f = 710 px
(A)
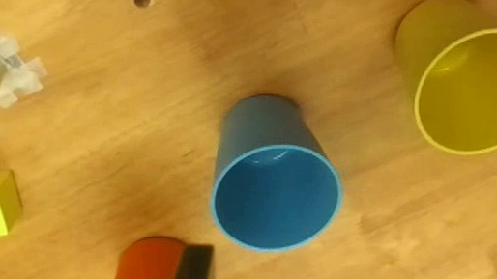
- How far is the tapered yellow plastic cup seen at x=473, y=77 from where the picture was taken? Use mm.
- It's 449 millimetres away.
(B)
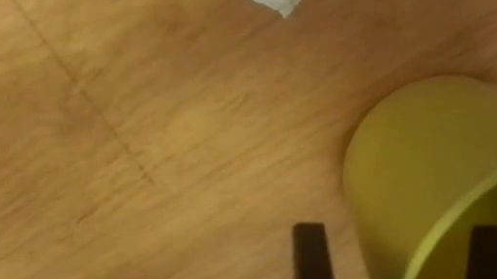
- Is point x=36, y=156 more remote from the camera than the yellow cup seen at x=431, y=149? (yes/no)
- Yes.
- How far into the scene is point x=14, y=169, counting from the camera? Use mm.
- It's 204 millimetres away.
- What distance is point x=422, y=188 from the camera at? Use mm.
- Around 154 millimetres.
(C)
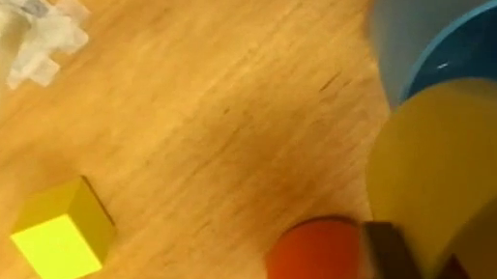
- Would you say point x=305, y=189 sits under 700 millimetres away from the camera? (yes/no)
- Yes.
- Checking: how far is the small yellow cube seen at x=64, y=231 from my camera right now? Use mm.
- Looks like 310 millimetres.
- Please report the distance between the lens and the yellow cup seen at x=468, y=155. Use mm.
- 154 millimetres or so.
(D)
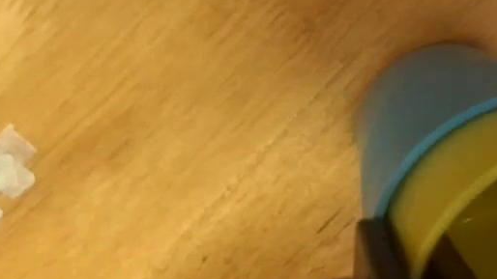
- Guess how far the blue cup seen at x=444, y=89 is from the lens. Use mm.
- Its depth is about 181 millimetres.
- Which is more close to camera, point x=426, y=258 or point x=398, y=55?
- Should be point x=426, y=258.
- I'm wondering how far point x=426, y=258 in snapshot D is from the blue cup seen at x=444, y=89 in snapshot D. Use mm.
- Somewhere around 52 millimetres.
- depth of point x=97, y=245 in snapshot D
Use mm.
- Depth: 258 millimetres.
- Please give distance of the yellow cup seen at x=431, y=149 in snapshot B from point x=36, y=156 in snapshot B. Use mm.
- Roughly 110 millimetres in a straight line.
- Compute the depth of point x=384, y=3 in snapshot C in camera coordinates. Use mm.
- Roughly 283 millimetres.
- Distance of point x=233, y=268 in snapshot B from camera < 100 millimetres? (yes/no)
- No.
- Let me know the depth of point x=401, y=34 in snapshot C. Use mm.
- Estimated at 250 millimetres.
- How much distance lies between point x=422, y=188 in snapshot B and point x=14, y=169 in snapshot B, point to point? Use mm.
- About 116 millimetres, straight-line.
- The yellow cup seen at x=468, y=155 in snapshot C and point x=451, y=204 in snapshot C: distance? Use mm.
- Roughly 15 millimetres.
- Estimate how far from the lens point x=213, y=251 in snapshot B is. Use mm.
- It's roughly 222 millimetres from the lens.
